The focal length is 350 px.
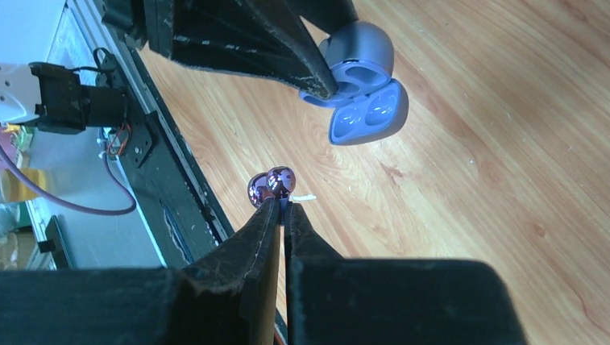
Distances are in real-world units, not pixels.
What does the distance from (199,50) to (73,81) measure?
0.411 m

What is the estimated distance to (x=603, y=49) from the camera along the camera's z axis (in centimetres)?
21.4

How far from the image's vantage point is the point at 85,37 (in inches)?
24.18

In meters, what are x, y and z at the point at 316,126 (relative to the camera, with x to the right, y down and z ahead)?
(0.011, -0.045, 0.341)

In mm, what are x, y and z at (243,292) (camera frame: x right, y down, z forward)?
(-11, 21, 61)

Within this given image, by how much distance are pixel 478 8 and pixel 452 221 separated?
16.0 centimetres

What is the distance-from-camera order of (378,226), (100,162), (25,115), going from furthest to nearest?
(100,162)
(25,115)
(378,226)

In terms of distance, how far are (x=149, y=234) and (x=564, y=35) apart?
543 mm

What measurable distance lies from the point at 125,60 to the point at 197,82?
187mm

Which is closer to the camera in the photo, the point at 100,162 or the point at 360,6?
the point at 360,6

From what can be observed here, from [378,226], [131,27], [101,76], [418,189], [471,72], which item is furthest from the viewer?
[101,76]

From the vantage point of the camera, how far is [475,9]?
25.2 cm

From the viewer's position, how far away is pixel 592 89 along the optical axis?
218mm

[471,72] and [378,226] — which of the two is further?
[378,226]

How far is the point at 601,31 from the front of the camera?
21.4cm

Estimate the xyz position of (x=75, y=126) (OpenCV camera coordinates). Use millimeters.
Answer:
(-318, -63, 467)

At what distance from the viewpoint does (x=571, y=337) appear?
9.25 inches

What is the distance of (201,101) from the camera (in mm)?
440

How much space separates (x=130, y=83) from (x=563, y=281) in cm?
57.7

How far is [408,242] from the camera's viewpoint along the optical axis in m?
0.295

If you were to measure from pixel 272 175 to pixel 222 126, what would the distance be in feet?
0.966

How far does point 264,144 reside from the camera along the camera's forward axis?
38.2 centimetres

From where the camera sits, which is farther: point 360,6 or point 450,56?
point 360,6
